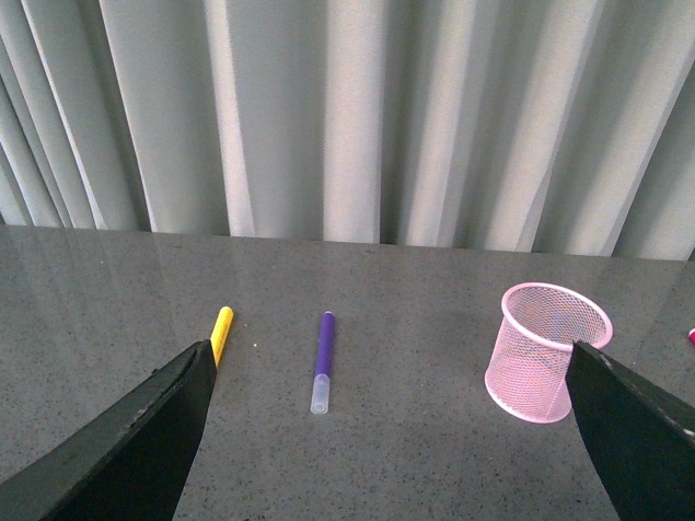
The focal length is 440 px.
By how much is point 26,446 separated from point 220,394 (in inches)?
6.16

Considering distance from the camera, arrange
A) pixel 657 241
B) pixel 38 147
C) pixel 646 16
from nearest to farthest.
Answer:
pixel 646 16
pixel 38 147
pixel 657 241

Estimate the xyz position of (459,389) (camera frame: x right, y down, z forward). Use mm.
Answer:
(109, 125, 424)

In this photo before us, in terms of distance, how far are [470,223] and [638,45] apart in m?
0.31

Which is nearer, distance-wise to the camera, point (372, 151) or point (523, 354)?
point (523, 354)

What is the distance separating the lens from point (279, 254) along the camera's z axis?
0.64m

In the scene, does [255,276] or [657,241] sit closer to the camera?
[255,276]

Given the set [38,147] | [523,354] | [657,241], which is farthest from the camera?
[657,241]

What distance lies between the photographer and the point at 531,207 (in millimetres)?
618

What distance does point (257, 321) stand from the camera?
0.50 meters

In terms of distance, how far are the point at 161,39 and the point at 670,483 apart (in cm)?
62.9

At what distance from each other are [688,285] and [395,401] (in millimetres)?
497

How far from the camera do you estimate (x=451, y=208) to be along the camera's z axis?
64.6cm

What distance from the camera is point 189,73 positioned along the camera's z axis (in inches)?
22.88

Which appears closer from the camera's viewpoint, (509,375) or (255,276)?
(509,375)

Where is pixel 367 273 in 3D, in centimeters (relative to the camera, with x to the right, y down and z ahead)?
(2.7, 1.7, 60.2)

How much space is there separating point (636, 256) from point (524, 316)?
1.417 ft

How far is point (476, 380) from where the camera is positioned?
43.4 centimetres

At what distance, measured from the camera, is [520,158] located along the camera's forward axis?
596 mm

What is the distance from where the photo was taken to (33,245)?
63.6 centimetres

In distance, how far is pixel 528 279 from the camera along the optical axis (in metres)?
0.61

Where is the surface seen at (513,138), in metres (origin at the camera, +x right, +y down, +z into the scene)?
(0.227, -0.167, 0.597)

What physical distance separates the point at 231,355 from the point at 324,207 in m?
0.30
